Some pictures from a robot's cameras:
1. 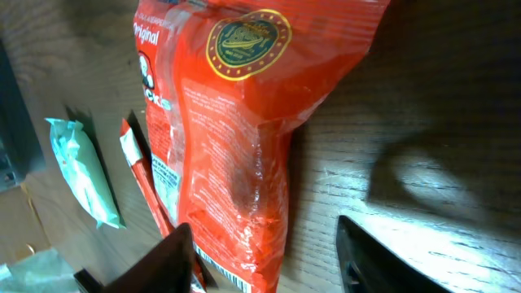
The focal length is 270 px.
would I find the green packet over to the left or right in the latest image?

left

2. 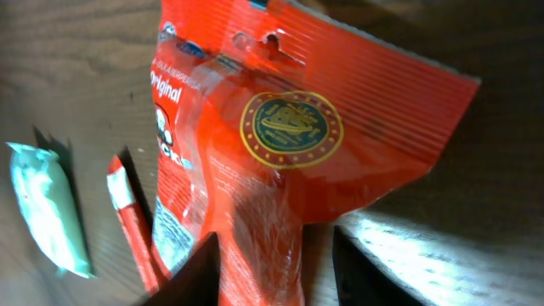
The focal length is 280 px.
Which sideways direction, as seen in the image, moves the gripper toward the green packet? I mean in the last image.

left

